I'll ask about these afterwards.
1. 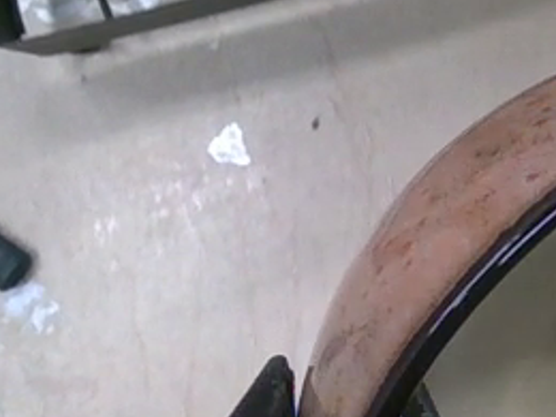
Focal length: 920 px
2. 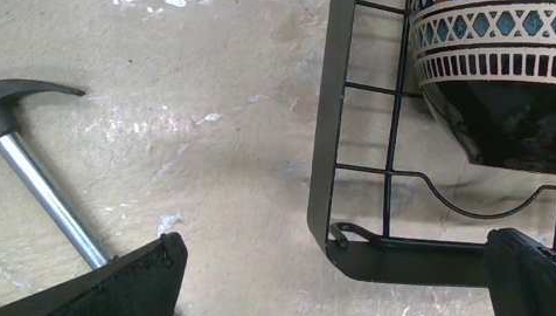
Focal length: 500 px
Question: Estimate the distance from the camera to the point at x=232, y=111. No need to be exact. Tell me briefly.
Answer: About 24 cm from the camera.

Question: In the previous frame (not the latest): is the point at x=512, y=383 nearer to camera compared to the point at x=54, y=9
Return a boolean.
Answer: true

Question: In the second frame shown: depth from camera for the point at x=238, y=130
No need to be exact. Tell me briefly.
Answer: 24 cm or so.

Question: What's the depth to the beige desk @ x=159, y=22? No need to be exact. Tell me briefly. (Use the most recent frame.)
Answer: Approximately 23 cm.

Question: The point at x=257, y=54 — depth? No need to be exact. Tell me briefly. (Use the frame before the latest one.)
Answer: Maybe 38 cm.

